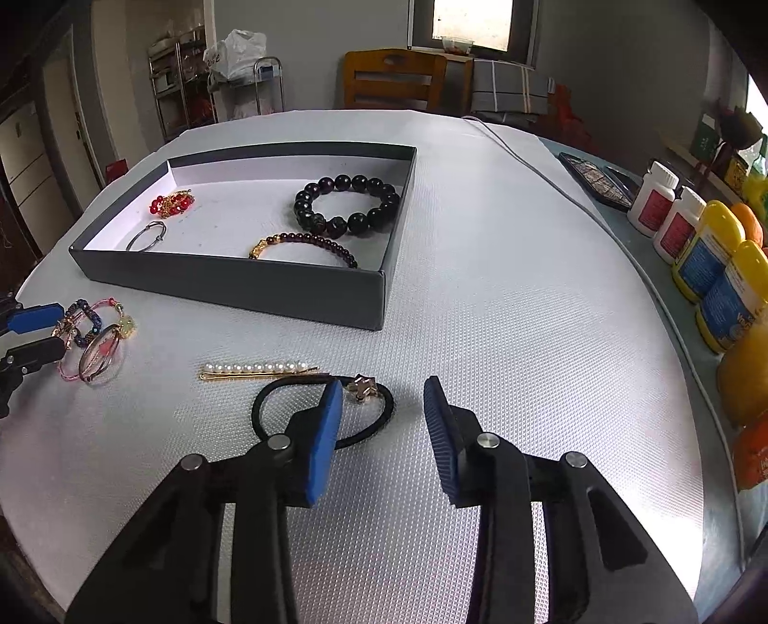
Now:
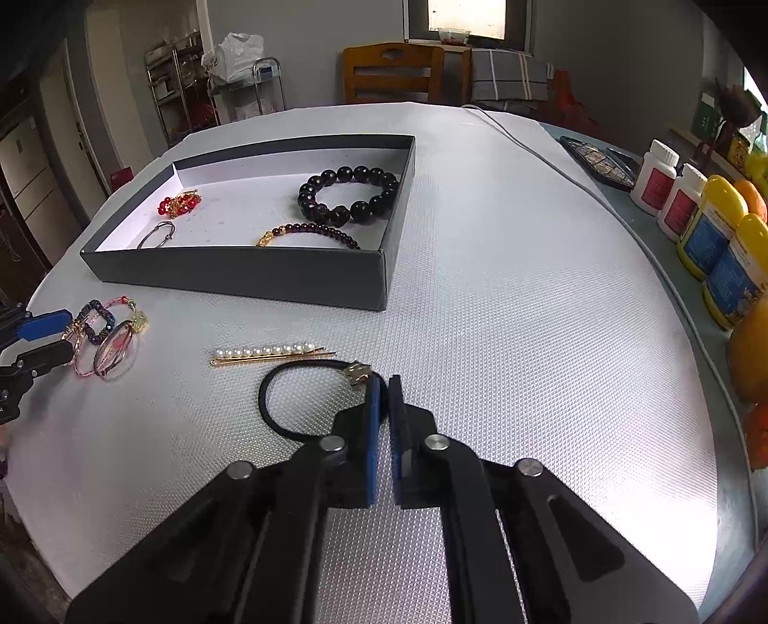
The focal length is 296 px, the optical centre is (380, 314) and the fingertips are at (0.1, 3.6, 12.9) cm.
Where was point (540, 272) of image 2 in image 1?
[536, 292]
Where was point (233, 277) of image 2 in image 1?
[225, 288]
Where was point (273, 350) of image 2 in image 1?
[264, 367]
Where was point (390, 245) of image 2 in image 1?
[390, 264]
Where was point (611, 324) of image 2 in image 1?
[605, 346]
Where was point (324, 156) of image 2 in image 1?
[322, 163]
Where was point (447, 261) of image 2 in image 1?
[445, 277]
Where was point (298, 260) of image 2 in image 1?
[294, 276]
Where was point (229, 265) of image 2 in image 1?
[221, 275]
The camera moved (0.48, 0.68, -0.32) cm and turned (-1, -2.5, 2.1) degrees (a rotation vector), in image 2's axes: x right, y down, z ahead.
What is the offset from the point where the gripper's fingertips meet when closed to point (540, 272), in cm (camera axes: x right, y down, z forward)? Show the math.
Same point in image 1: (536, 292)
Lens distortion: too large to triangulate
Depth ≈ 17.3 cm
Right of the camera ≈ 10.5 cm
Down from the camera ≈ -2.8 cm
From the fingertips = (right, down, depth) - fingertips = (10.5, -2.8, 17.3) - (0.1, 3.6, 12.9) = (10.4, -6.4, 4.4) cm
Between the fingers? no
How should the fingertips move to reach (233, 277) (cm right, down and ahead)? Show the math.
Same point in image 1: (225, 288)
Lens distortion: significant, but it mostly cancels in the depth
Without the rotation = (225, 288) rotated by (1, 2.5, -2.1) degrees = (240, 289)
Parallax in y = 289 - 277 = 12 px
Pixels from centre = 289 - 314 = -25 px
Depth = (focal length · move down - pixels from centre · move ahead) / parallax = (296 · 0.68 - (-25) · (-0.32)) / 12 = (201.28 - 8) / 12 = 193.28 / 12 = 16.1 cm
Right of the camera ≈ -8.9 cm
Down from the camera ≈ -2.2 cm
From the fingertips = (right, down, depth) - fingertips = (-8.9, -2.2, 16.1) - (0.1, 3.6, 12.9) = (-9.0, -5.8, 3.2) cm
Between the fingers? no
